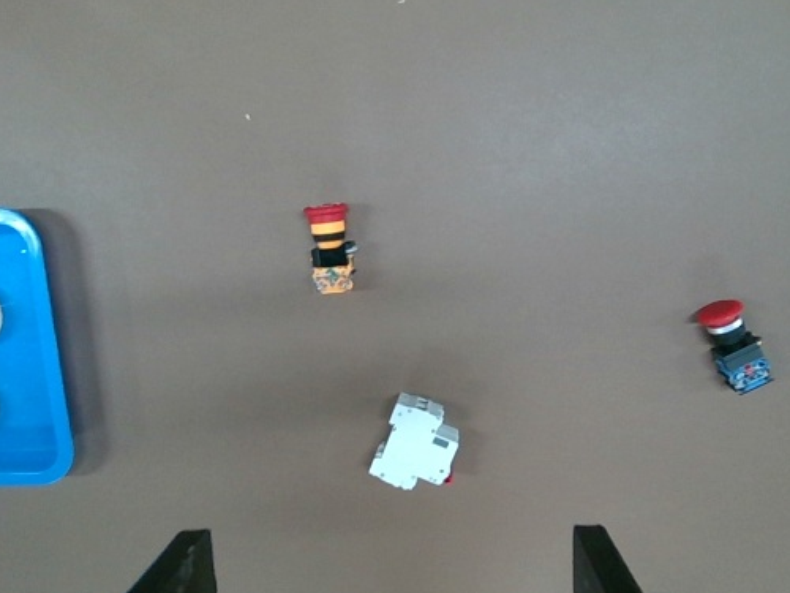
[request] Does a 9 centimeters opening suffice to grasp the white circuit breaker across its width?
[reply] yes
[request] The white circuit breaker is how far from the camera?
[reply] 55.3 centimeters
